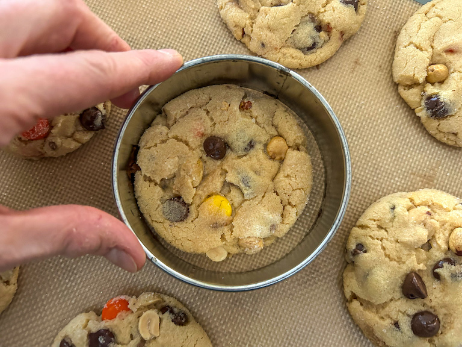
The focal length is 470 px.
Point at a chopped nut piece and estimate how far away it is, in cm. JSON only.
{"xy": [149, 325], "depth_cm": 20.3}
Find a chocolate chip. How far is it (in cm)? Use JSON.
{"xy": [425, 324], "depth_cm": 19.8}
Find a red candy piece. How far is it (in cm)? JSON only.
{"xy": [38, 130], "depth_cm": 20.0}
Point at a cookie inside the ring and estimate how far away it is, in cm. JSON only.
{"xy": [223, 171], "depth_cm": 20.7}
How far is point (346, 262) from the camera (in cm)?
21.8
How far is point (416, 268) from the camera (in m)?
0.201
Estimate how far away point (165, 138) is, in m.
0.206
